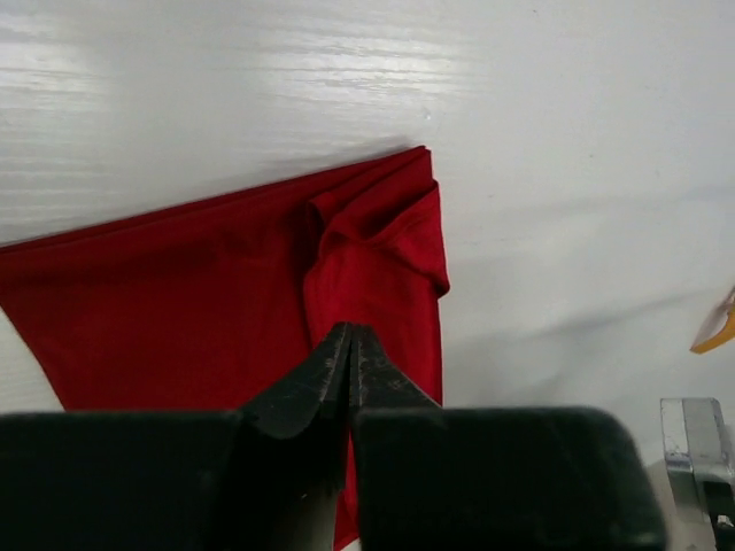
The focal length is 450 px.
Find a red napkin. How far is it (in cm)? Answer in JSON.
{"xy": [190, 304], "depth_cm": 18.7}
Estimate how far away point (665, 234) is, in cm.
30.6
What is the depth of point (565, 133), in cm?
23.6
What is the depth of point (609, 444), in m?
0.033
